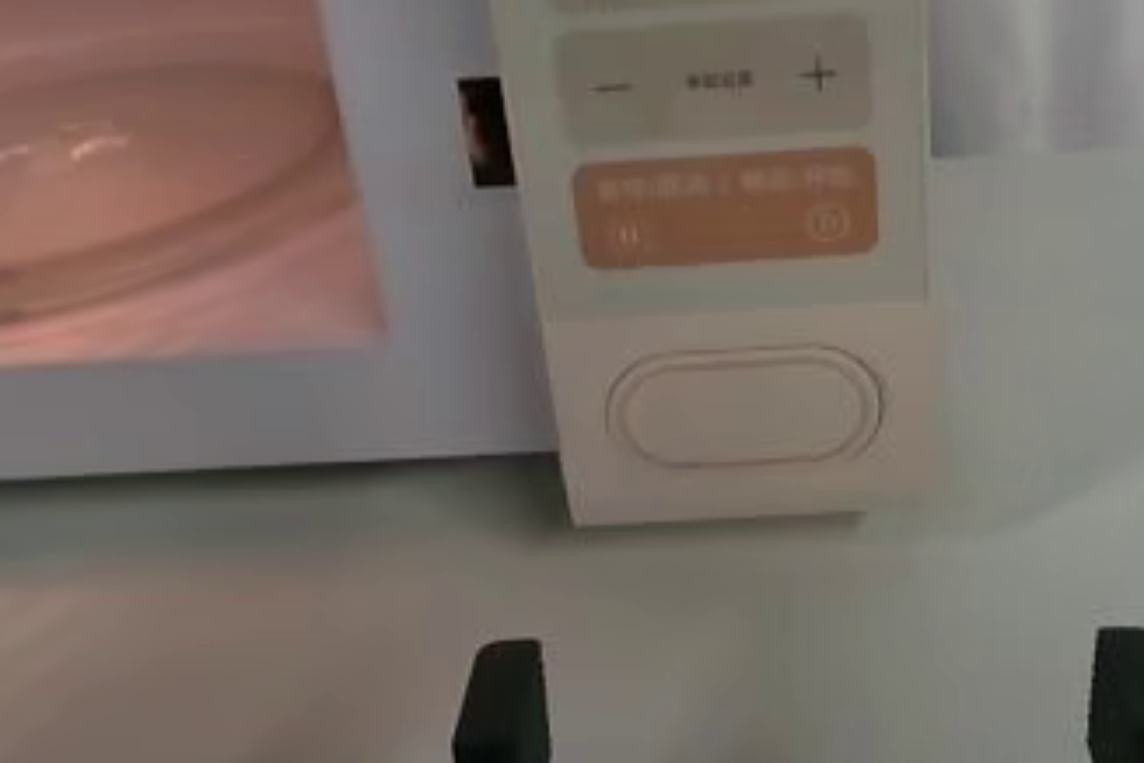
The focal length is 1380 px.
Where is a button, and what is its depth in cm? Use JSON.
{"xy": [704, 411], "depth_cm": 29.2}
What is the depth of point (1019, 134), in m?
0.592
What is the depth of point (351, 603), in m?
0.306
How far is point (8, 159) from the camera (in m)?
0.430
